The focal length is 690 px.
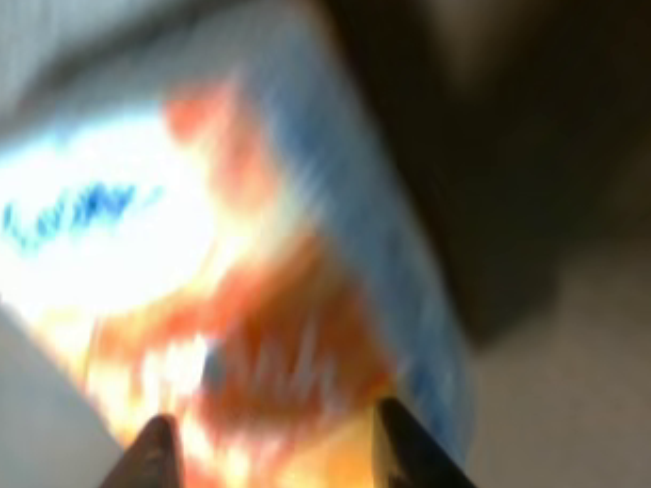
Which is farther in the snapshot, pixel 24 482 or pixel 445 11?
pixel 24 482

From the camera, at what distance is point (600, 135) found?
0.314 ft

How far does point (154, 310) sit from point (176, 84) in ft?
0.097

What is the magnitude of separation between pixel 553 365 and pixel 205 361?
6.4 centimetres

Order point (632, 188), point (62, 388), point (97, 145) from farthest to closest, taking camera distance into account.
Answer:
1. point (62, 388)
2. point (632, 188)
3. point (97, 145)

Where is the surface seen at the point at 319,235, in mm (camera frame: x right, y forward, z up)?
(-1, 81, 1)

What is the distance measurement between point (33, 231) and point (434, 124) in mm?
57

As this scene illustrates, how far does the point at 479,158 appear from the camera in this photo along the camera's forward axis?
0.331ft

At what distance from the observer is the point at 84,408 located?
6.30 inches

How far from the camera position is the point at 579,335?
0.119 meters

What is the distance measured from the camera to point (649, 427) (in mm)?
130

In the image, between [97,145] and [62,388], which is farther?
[62,388]

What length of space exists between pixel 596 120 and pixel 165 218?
0.190 ft

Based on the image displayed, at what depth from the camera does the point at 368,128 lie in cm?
9.4

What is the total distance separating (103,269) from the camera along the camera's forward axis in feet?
0.285

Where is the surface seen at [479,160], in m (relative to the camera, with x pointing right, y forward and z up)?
(0.022, 0.101, 0.012)

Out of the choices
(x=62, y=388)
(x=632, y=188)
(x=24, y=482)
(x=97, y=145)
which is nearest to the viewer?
(x=97, y=145)

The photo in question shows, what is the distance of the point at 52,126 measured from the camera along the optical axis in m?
0.084

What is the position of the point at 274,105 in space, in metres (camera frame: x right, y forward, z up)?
(-0.006, 0.074, 0.015)

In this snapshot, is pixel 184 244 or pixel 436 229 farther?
pixel 436 229

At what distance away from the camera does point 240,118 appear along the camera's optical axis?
73mm

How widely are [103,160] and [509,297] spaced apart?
0.228 feet

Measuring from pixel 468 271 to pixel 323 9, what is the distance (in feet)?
0.159
